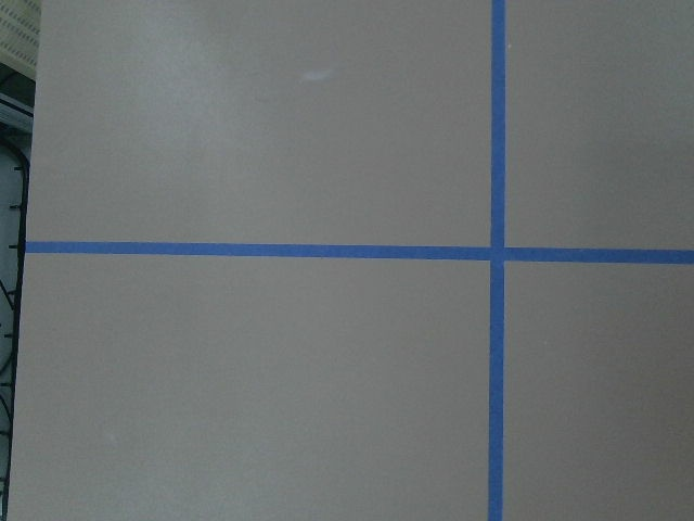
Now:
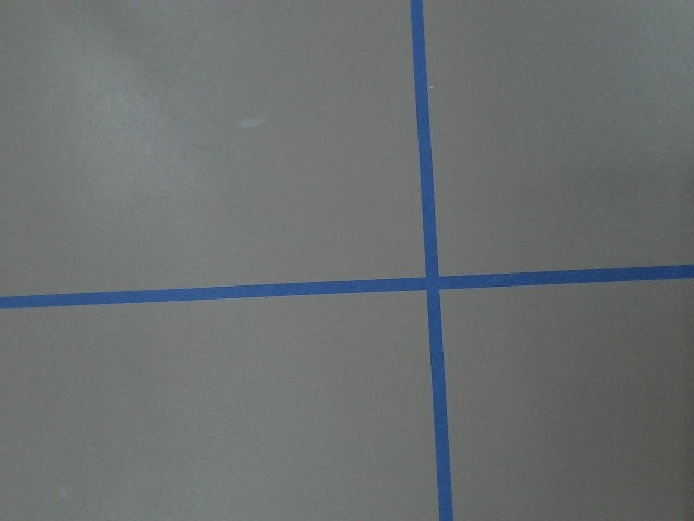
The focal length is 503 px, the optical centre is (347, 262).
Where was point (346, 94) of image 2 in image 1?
[417, 50]
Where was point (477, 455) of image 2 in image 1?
[532, 432]
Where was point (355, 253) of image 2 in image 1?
[417, 218]
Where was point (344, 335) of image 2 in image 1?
[400, 302]
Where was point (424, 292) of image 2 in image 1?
[487, 263]
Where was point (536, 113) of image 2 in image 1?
[622, 79]
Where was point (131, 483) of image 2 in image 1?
[180, 434]
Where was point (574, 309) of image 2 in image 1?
[646, 290]
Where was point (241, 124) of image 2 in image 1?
[304, 77]
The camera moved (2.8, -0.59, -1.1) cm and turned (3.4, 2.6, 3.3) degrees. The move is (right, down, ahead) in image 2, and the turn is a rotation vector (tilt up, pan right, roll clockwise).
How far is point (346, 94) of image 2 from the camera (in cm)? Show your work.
Match in image 1: (417, 50)
Lens distortion: small
Corrected for the turn = (417, 50) rotated by (-3.4, -2.6, -3.3) degrees = (381, 82)
Disparity in x = 381 - 346 = 35 px
Pixels from centre = 381 - 347 = 34 px
Depth = (focal length · move right - pixels from centre · move ahead) / disparity = (503 · 2.8 - 34 · (-1.1)) / 35 = (1408.4 - (-37.4)) / 35 = 1445.8 / 35 = 41.3 cm
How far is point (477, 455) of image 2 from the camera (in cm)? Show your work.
Match in image 1: (532, 432)
Lens distortion: small
Corrected for the turn = (532, 432) rotated by (-3.4, -2.6, -3.3) degrees = (520, 452)
Disparity in x = 520 - 477 = 43 px
Pixels from centre = 520 - 347 = 173 px
Depth = (focal length · move right - pixels from centre · move ahead) / disparity = (503 · 2.8 - 173 · (-1.1)) / 43 = (1408.4 - (-190.3)) / 43 = 1598.7 / 43 = 37.2 cm
